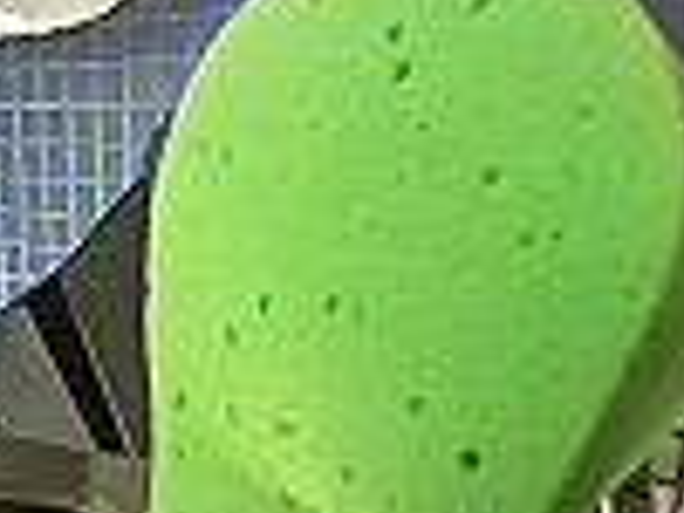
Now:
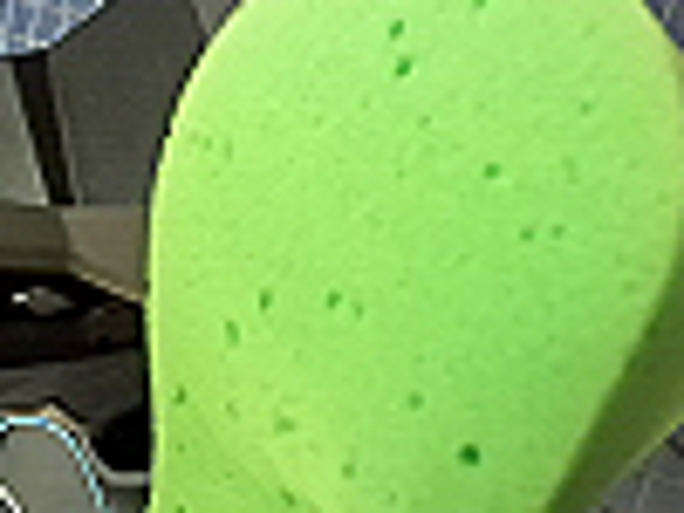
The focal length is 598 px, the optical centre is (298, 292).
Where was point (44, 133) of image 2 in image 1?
[74, 368]
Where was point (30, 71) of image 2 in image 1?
[48, 306]
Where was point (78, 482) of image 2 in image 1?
out of view
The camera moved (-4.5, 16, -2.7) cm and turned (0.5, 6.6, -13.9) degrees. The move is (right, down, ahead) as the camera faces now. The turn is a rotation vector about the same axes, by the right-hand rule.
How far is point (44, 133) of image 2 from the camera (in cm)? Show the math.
Match in image 1: (74, 368)
Lens distortion: small
Corrected for the turn = (74, 368) rotated by (-0.5, -6.6, 13.9) degrees = (-21, 310)
Disparity in y = 310 − 133 = 177 px
Pixels from centre = 310 − 292 = 18 px
Depth = (focal length × move down − pixels from centre × move ahead) ÷ disparity = (598 × 16 − 18 × (-2.7)) ÷ 177 = (9568 − (-48.6)) ÷ 177 = 9616.6 ÷ 177 = 54.3 cm
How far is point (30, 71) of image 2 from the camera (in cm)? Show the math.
Match in image 1: (48, 306)
Lens distortion: small
Corrected for the turn = (48, 306) rotated by (-0.5, -6.6, 13.9) degrees = (-33, 240)
Disparity in y = 240 − 71 = 169 px
Pixels from centre = 240 − 292 = -52 px
Depth = (focal length × move down − pixels from centre × move ahead) ÷ disparity = (598 × 16 − (-52) × (-2.7)) ÷ 169 = (9568 − 140.4) ÷ 169 = 9427.6 ÷ 169 = 55.8 cm
